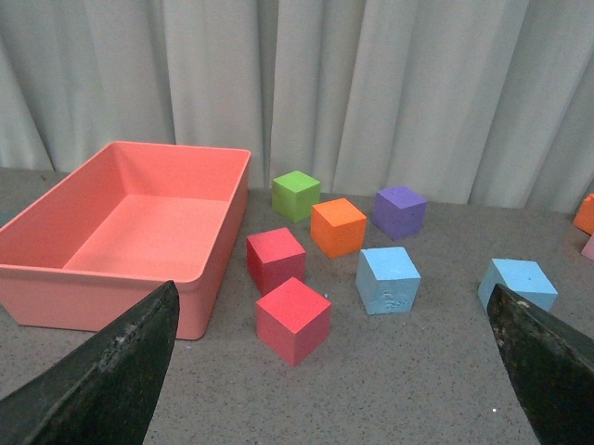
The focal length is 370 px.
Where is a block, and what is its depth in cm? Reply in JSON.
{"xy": [293, 312], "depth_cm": 38.9}
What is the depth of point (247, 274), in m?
0.522
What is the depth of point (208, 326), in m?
0.441
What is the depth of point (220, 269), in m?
0.474
